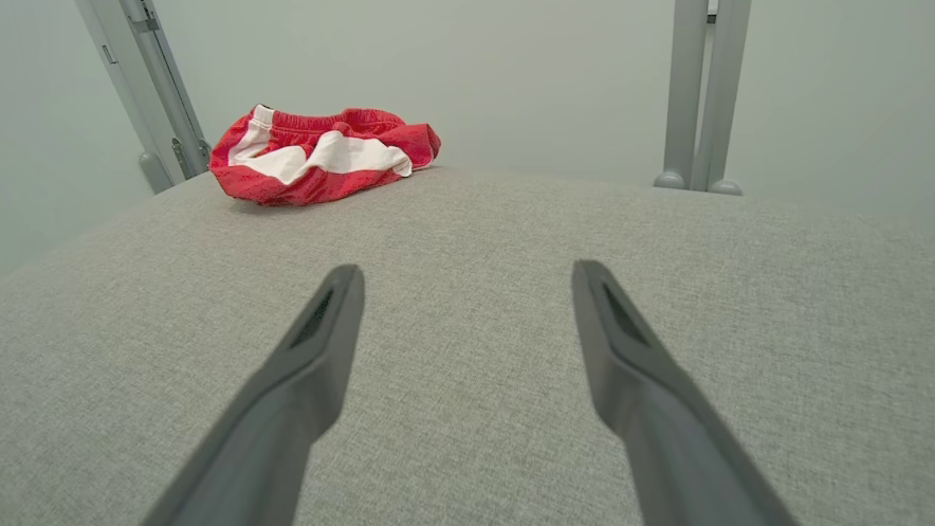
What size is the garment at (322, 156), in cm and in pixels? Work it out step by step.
Actual size ≈ 20.6 cm
Endpoints: (212, 153), (432, 160)
Size in the image = √((432 - 212)² + (160 - 153)²) = 220 px
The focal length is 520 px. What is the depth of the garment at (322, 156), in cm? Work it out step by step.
Distance = focal length · actual size / size in the image = 520 · 20.6 / 220 = 48.7 cm
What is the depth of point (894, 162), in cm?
56.5
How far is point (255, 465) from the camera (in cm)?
6.6
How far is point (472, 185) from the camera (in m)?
0.458
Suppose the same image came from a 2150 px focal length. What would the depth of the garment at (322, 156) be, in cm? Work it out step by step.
Distance = focal length · actual size / size in the image = 2150 · 20.6 / 220 = 201.3 cm
